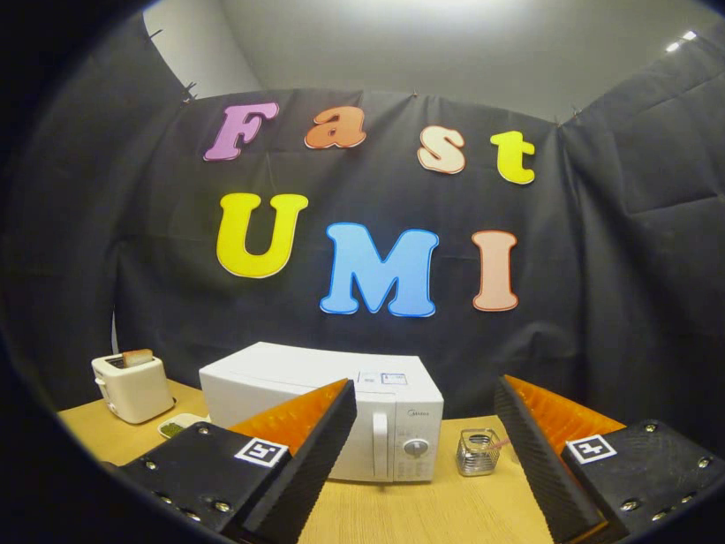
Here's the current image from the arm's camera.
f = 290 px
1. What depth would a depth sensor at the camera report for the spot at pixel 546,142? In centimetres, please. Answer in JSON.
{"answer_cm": 91.1}
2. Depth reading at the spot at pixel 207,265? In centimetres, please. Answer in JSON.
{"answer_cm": 87.7}
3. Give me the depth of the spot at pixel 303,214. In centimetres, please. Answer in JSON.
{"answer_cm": 91.2}
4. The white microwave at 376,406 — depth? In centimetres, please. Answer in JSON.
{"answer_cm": 37.1}
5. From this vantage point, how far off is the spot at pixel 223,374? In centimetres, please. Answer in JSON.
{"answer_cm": 40.0}
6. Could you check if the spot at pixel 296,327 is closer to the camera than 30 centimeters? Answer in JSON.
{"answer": false}
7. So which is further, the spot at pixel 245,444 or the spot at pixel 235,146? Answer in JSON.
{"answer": "spot at pixel 235,146"}
